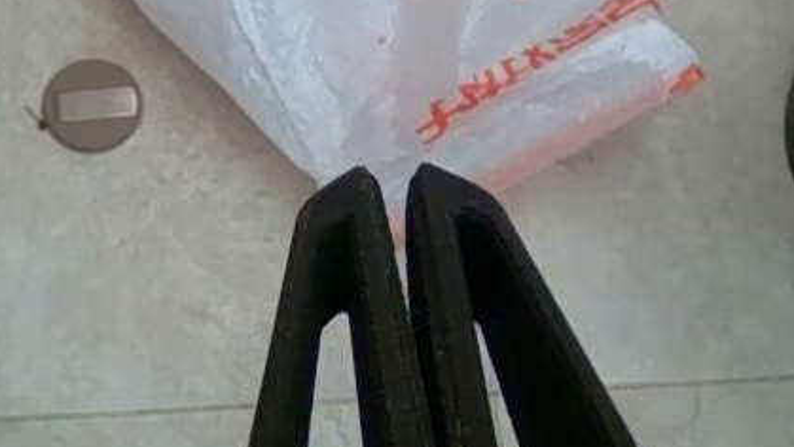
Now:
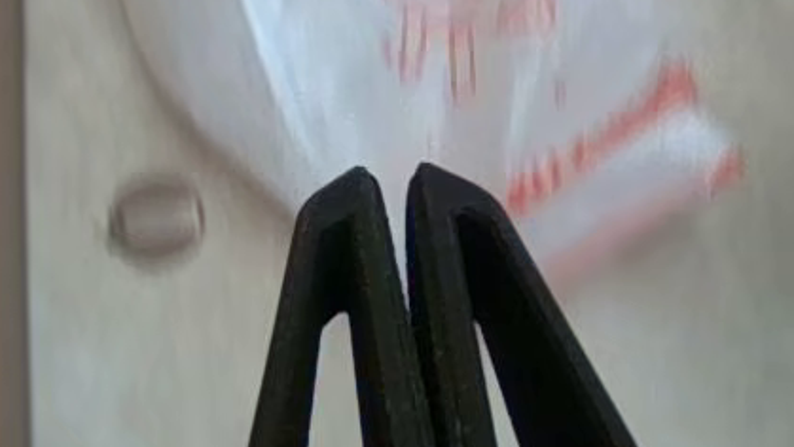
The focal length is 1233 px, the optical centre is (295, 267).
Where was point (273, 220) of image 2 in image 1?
[211, 105]
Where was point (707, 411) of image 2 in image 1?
[647, 328]
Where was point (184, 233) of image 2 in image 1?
[121, 120]
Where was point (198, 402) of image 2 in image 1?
[127, 294]
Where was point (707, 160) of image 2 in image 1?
[665, 69]
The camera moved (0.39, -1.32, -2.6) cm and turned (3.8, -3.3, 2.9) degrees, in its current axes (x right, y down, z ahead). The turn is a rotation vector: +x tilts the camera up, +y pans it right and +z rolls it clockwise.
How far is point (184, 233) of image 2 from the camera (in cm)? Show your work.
Match in image 1: (121, 120)
Lens distortion: small
Corrected for the turn = (121, 120) rotated by (-3.8, 3.3, -2.9) degrees = (189, 210)
Shift in y = 210 - 233 = -23 px
Pixels from centre = 210 - 267 = -57 px
Depth = (focal length * move down - pixels from centre * move ahead) / shift = (1233 * (-1.32) - (-57) * (-2.6)) / (-23) = (-1627.56 - 148.2) / (-23) = -1775.76 / (-23) = 77.2 cm
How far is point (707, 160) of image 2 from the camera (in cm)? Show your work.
Match in image 1: (665, 69)
Lens distortion: small
Corrected for the turn = (665, 69) rotated by (-3.8, 3.3, -2.9) degrees = (731, 129)
Shift in y = 129 - 160 = -31 px
Pixels from centre = 129 - 267 = -138 px
Depth = (focal length * move down - pixels from centre * move ahead) / shift = (1233 * (-1.32) - (-138) * (-2.6)) / (-31) = (-1627.56 - 358.8) / (-31) = -1986.36 / (-31) = 64.1 cm
